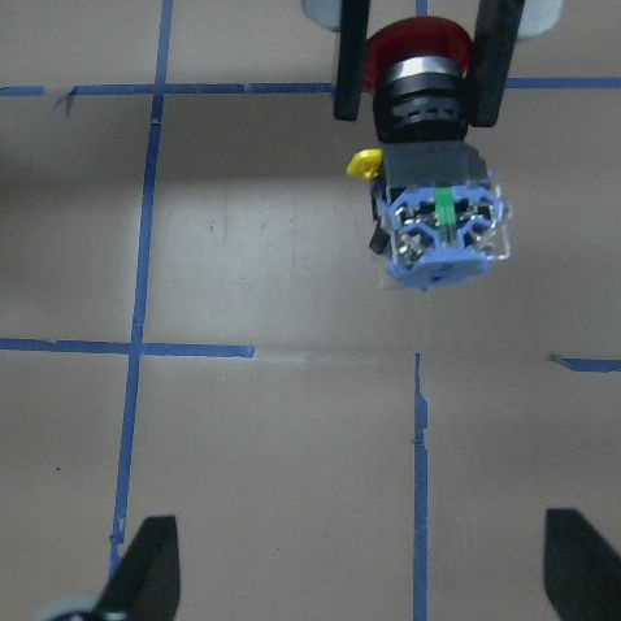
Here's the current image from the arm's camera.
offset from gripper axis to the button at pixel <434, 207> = 1.6 inches to the right; 3.6 inches up
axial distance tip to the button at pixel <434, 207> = 4.6 inches
